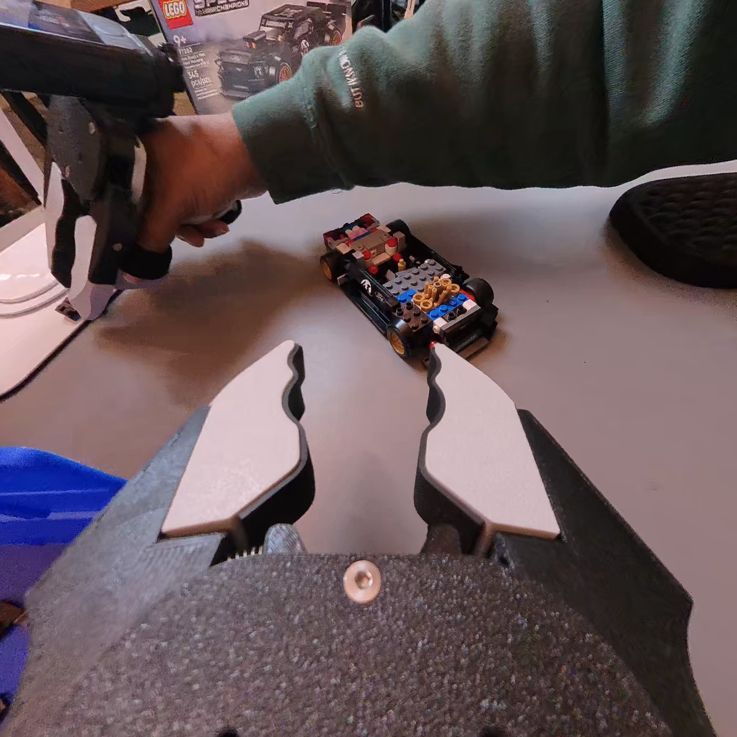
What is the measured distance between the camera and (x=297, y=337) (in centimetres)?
23.6

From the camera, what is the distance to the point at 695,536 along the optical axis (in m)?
0.15

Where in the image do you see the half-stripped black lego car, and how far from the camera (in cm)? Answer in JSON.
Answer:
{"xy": [408, 285], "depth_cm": 22.2}

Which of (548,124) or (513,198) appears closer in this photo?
(548,124)

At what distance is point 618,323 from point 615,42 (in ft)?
0.52

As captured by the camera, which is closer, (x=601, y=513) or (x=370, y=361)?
(x=601, y=513)

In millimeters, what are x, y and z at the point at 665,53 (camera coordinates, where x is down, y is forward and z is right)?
(-160, 157, 151)

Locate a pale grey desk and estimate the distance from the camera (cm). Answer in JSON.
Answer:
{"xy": [598, 438], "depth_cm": 17.8}

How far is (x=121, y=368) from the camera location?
9.09 inches

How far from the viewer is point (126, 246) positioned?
200mm

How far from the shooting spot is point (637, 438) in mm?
176

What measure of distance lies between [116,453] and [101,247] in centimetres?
12.9

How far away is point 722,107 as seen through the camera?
164 mm

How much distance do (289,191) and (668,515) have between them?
1.015 feet

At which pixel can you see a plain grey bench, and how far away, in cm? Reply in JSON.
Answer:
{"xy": [558, 399], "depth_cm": 19.3}

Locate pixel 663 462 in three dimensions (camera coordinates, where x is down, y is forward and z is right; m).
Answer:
(0.051, 0.169, 0.161)

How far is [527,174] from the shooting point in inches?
8.59

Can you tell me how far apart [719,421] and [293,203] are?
15.39 inches

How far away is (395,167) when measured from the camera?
224 millimetres

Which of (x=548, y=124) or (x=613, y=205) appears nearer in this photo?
(x=548, y=124)
